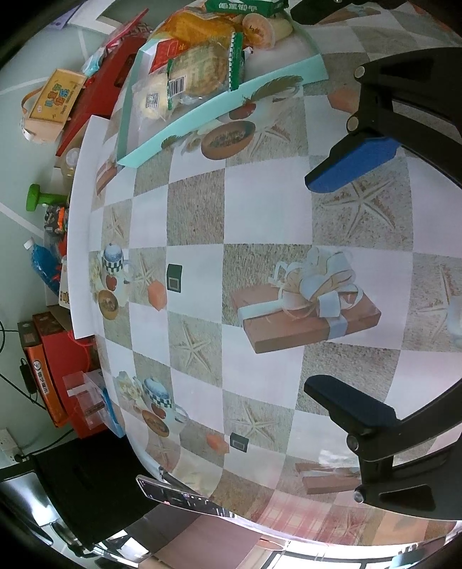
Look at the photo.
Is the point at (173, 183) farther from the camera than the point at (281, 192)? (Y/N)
Y
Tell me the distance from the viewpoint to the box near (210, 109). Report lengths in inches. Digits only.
5.5
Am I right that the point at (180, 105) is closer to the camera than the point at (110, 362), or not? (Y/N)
Y
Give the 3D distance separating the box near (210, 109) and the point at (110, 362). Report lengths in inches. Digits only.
13.5
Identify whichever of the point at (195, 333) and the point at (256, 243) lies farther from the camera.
point at (195, 333)
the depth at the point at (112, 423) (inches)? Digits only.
13.8
